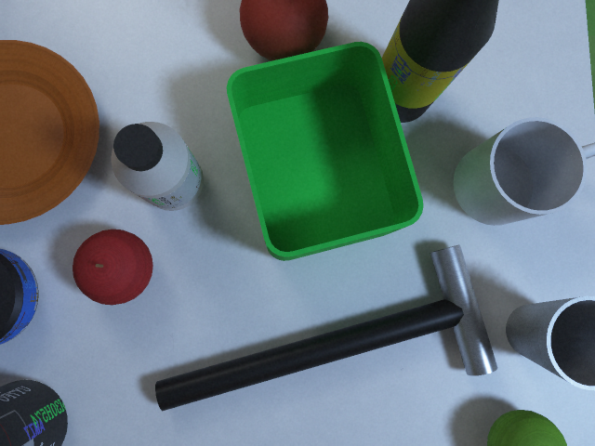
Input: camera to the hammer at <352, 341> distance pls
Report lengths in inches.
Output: 16.4
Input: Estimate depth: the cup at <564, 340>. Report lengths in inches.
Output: 17.1
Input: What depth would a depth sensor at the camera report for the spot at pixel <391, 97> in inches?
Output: 15.1
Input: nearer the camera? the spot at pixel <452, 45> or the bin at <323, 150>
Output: spot at pixel <452, 45>
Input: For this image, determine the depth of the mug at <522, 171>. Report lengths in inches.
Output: 18.2
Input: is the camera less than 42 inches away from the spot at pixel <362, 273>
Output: yes
